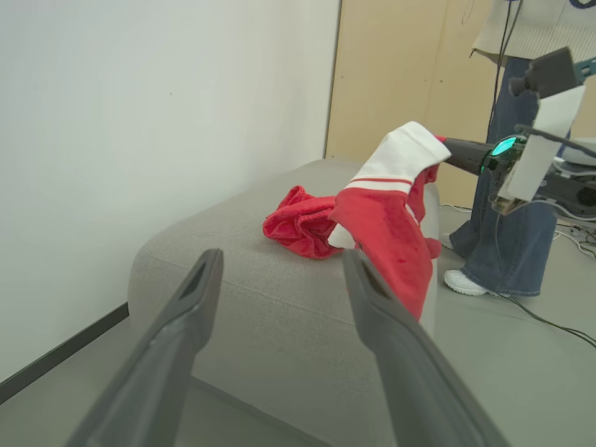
Operator: what's the real distance the person seen at (511, 248) to the surface at (467, 67)
Give it in m.
Robot: 1.12 metres
Operator: Going by depth from the camera, is the person seen at (511, 248) the nearer one relative to the surface at (441, 72)?
Robot: Yep
Operator: Quick one: how much further out is the surface at (329, 104) than the surface at (467, 67) (m)?
Robot: 0.32 metres
Operator: Range to the surface at (197, 37) (m)?
Robot: 0.83 metres
